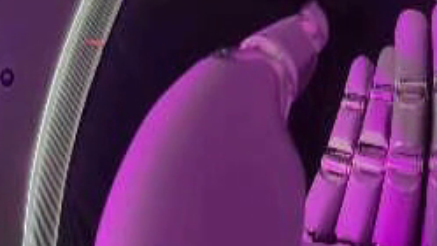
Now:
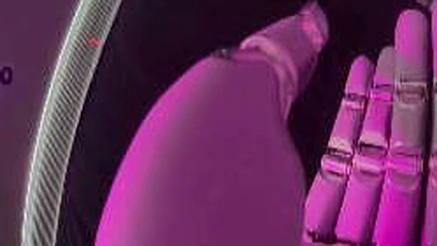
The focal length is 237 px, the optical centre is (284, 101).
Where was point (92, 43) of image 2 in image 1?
[92, 44]
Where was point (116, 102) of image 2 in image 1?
[117, 103]
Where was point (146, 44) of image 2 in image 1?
[146, 45]
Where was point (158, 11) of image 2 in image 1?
[158, 12]
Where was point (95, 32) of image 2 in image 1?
[95, 34]
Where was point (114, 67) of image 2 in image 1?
[115, 68]
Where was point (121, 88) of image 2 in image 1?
[122, 89]
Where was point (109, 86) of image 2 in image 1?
[110, 87]
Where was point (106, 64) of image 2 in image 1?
[106, 64]
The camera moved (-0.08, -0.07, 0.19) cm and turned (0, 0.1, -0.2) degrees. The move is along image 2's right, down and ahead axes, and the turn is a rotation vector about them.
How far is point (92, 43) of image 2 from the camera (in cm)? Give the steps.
In image 1: (92, 44)
Lens distortion: too large to triangulate
Depth ~ 104.0 cm
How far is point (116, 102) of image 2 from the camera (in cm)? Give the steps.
In image 1: (117, 103)
Lens distortion: too large to triangulate
Depth ~ 94.8 cm
